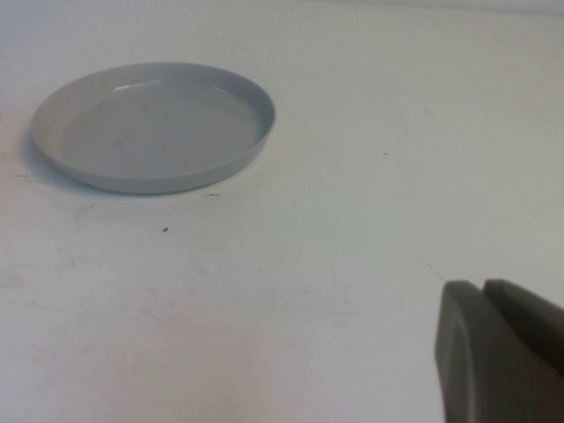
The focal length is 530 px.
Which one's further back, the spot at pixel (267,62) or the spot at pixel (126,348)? The spot at pixel (267,62)
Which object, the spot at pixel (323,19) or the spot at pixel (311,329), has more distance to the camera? The spot at pixel (323,19)
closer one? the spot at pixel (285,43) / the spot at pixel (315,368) The spot at pixel (315,368)
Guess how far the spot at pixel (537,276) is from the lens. 296 millimeters
